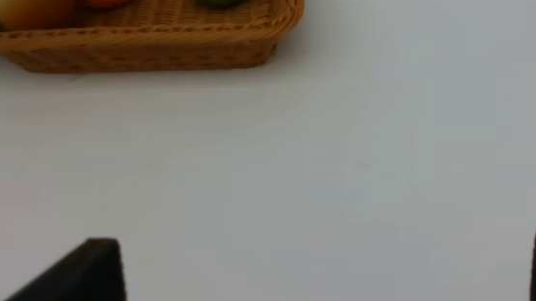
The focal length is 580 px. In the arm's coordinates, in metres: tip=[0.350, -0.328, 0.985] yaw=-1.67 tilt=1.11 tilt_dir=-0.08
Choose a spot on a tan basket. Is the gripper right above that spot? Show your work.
Tan basket: pixel (160, 31)
Going straight down, the gripper lands: below the image
Gap right in the image ≈ -0.134 m
Gap up in the image ≈ 0.318 m
Image right, in the arm's axes = (cos(yaw), sin(yaw)) = (cos(-1.67), sin(-1.67)) = (-0.099, -0.995)
Image up, in the arm's axes = (-sin(yaw), cos(yaw)) = (0.995, -0.099)
Move = gap right × image right + gap up × image up = -0.134 × (-0.099, -0.995) + 0.318 × (0.995, -0.099) = (0.330, 0.102) m
Goal = tip + move = (0.350, -0.328) + (0.330, 0.102) = (0.680, -0.226) m
Distance to move = √(0.330² + 0.102²) = 0.345 m
Lined up (within 0.02 m)? 0.345 ≥ 0.02, so no
